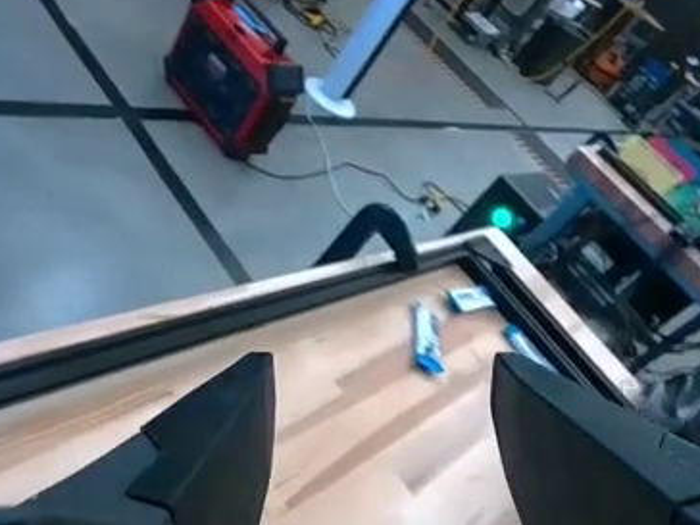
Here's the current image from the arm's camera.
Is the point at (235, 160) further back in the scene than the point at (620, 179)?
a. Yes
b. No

a.

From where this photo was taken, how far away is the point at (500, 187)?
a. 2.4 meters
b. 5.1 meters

a.

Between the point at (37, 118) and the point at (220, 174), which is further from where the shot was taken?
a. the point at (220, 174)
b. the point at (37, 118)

a.

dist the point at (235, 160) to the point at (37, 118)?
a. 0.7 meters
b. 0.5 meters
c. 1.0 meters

a.

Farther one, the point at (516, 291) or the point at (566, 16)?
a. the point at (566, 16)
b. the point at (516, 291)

a.

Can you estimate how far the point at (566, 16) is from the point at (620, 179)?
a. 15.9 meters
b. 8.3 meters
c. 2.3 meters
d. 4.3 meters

d.

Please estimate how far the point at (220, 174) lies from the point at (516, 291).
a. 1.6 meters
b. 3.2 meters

a.

